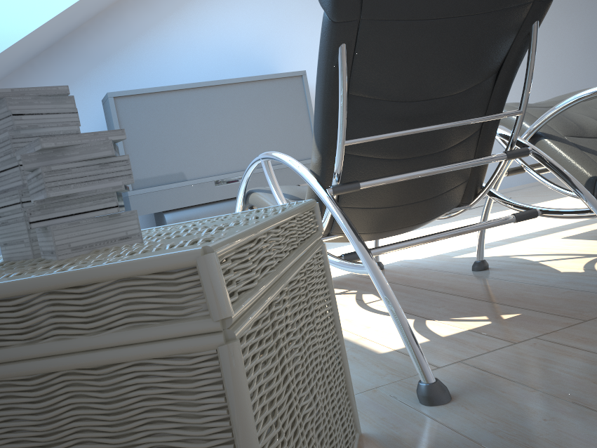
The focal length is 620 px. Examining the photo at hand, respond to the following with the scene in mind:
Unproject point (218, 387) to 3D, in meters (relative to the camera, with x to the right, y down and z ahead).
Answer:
(-0.08, 0.16, 0.60)

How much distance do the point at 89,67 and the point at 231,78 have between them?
46.8 inches

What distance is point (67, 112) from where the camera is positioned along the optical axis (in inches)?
44.1

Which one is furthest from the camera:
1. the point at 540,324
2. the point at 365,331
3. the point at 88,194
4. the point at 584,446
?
the point at 365,331

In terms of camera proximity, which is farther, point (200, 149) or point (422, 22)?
point (200, 149)

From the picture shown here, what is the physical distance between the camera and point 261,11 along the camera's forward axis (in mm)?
5617

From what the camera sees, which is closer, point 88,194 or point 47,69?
point 88,194

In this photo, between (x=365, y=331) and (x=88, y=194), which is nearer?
(x=88, y=194)

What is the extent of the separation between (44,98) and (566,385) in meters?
1.23

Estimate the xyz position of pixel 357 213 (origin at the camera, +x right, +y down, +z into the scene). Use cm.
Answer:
(19, -4, 206)

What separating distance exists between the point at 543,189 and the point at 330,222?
4689 mm

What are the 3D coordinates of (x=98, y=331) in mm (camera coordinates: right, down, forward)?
(-199, 107, 616)

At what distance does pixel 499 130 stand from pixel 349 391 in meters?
1.25

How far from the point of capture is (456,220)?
486cm

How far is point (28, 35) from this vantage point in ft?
14.2

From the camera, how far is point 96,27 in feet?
16.8

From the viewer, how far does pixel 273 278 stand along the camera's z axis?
796 millimetres

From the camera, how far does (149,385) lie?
2.00 ft

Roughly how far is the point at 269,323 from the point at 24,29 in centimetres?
427

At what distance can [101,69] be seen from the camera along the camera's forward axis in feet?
16.9

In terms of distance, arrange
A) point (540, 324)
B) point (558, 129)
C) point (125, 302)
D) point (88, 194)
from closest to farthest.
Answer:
point (125, 302)
point (88, 194)
point (540, 324)
point (558, 129)

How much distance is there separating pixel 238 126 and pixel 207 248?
4.59 meters

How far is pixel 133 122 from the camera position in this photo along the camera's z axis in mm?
4719
